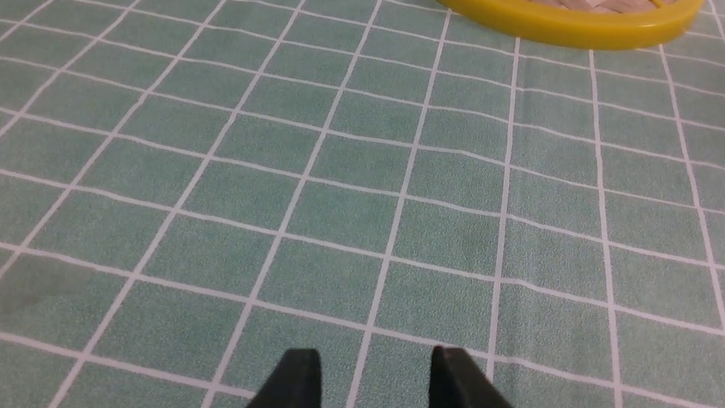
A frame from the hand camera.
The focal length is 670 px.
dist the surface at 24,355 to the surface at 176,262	0.066 metres.
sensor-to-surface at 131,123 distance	0.343 metres.
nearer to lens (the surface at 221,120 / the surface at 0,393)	The surface at 0,393.
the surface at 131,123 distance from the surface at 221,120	0.045 metres.
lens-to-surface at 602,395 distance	0.257 metres.
